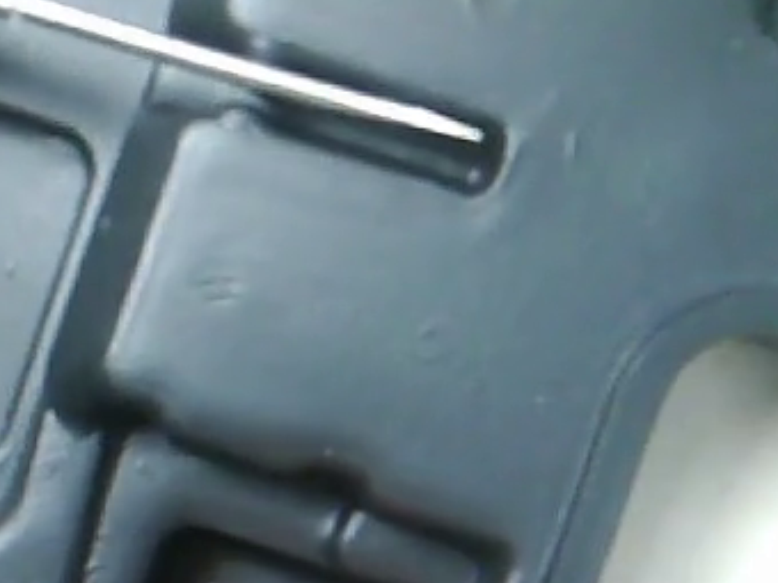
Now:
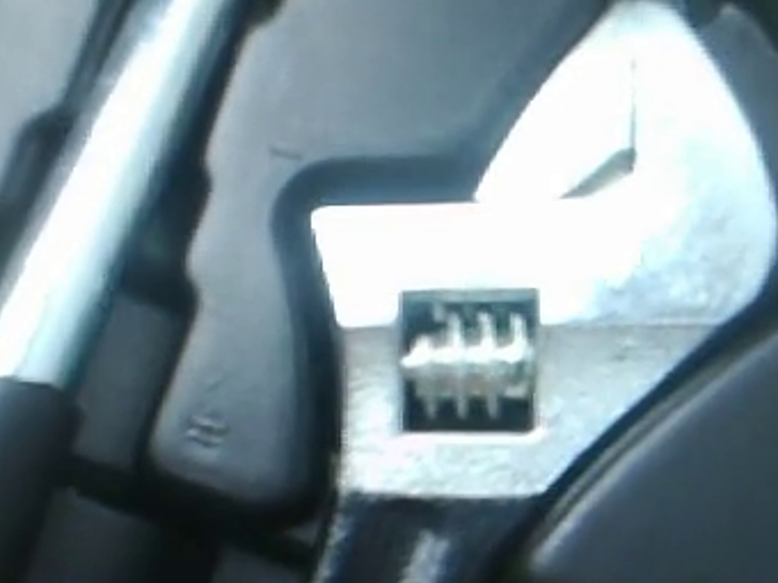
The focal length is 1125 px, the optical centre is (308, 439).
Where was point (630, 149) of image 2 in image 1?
out of view
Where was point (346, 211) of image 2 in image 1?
out of view
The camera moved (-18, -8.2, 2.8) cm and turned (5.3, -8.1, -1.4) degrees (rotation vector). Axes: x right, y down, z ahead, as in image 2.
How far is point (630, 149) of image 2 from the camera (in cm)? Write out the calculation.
In image 1: out of view, so can't triangulate
Depth ~ 12.3 cm
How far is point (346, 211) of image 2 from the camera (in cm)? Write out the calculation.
In image 1: out of view, so can't triangulate
Depth ~ 12.8 cm
